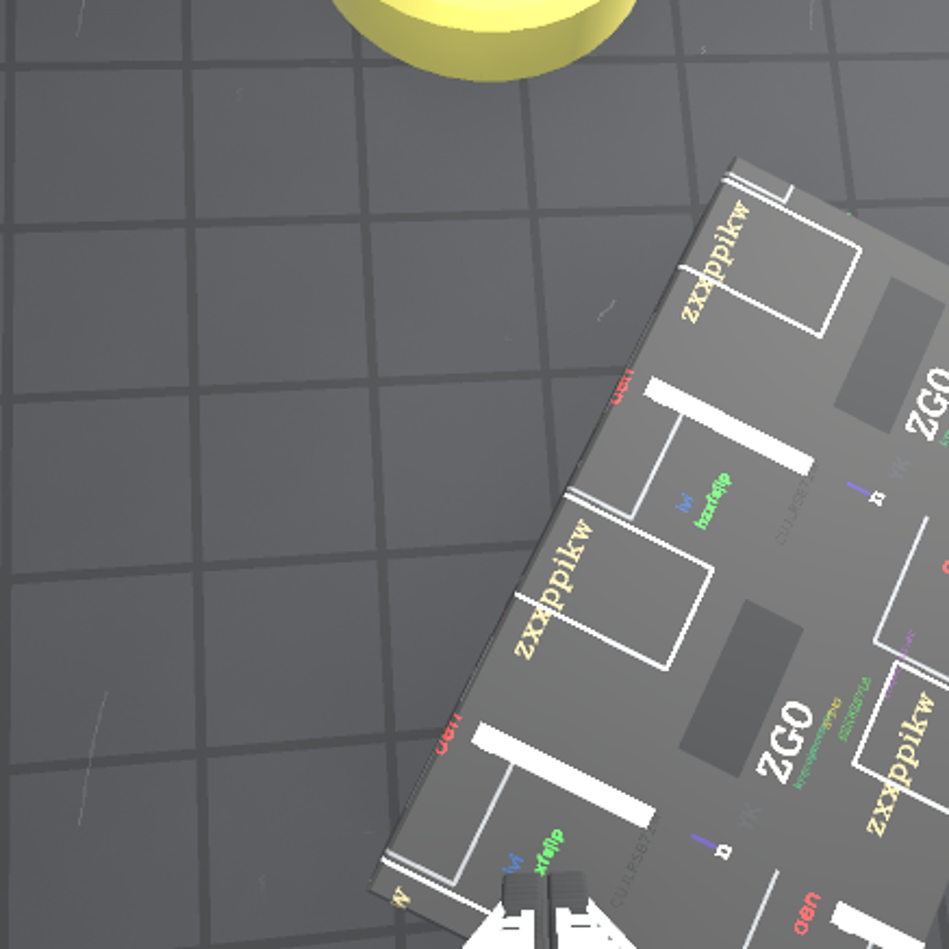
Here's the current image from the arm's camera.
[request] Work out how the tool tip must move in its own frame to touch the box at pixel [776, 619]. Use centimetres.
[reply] right 4.5 centimeters; up 4.7 centimeters; forward 1.7 centimeters
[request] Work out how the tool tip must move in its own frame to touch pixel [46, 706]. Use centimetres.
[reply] left 10.8 centimeters; up 2.5 centimeters; forward 3.7 centimeters
